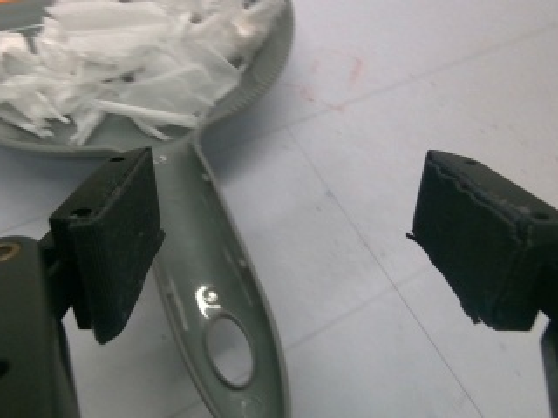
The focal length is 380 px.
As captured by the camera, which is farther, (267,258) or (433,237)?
(267,258)

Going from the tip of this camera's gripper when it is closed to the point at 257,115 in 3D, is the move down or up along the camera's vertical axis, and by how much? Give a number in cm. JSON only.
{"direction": "up", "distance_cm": 4.2}

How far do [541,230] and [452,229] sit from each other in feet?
0.07

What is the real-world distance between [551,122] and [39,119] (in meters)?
0.26

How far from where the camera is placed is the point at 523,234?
0.07m

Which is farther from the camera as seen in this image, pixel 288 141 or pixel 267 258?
pixel 288 141

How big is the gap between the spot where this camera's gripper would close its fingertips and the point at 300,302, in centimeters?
6.0

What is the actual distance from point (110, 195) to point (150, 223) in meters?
0.02

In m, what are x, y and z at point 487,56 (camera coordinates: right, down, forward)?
(0.127, -0.093, 0.234)

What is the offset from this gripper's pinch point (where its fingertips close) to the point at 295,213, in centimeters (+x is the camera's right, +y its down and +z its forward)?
(0.6, 0.6, 6.0)

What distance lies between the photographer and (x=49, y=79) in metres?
0.17

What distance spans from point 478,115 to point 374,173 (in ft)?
0.25

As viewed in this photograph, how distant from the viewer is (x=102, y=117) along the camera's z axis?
0.550 feet

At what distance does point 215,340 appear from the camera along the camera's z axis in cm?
13.9

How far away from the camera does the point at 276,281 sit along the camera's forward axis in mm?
152

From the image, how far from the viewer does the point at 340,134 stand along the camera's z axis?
0.627 feet

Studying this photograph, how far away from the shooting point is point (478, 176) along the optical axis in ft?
0.30

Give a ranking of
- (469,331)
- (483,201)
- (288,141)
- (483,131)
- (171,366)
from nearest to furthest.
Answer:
(483,201) < (171,366) < (469,331) < (288,141) < (483,131)

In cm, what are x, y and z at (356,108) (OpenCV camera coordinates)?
(4.0, -5.3, 20.0)

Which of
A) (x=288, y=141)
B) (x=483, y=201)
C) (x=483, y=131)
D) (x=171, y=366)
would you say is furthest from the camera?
(x=483, y=131)

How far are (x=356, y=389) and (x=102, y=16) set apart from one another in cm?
19.7

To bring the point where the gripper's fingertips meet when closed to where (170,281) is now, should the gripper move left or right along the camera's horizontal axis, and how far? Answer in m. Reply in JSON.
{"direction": "left", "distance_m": 0.040}

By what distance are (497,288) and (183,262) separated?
0.10m

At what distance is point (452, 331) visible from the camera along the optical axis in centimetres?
15.3

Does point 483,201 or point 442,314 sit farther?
point 442,314

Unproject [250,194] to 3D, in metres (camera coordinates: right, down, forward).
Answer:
(-0.013, -0.007, 0.169)

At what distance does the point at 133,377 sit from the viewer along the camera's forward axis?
130 millimetres
